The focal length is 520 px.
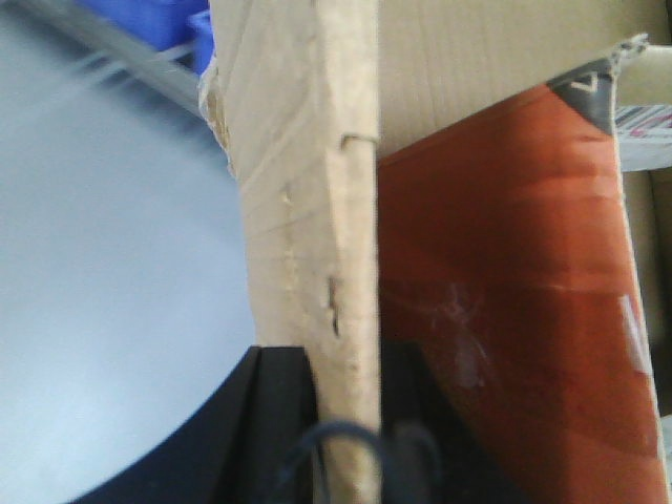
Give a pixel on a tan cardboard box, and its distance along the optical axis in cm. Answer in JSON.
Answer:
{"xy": [306, 158], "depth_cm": 8.8}

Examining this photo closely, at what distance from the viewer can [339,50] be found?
0.073 m

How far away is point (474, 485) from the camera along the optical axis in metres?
0.065

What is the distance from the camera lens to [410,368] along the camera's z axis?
9.0 cm

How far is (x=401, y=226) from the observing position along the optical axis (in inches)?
7.90

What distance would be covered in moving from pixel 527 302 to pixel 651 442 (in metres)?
0.039

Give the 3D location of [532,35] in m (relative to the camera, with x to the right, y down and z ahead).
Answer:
(0.114, -0.106, 0.286)

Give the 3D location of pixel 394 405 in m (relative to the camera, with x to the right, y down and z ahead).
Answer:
(0.011, 0.027, 0.081)

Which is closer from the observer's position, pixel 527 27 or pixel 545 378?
pixel 545 378

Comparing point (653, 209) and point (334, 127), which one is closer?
point (334, 127)

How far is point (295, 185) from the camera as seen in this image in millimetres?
98

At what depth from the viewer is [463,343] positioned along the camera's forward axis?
0.169 m

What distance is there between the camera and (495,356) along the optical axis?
0.152 m

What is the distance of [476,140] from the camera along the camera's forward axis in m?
0.136

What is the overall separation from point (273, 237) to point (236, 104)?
0.167 ft

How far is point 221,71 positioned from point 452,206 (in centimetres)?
9.5

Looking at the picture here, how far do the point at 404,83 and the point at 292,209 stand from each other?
0.559 feet

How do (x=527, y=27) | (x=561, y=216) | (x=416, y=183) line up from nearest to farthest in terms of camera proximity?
(x=561, y=216)
(x=416, y=183)
(x=527, y=27)
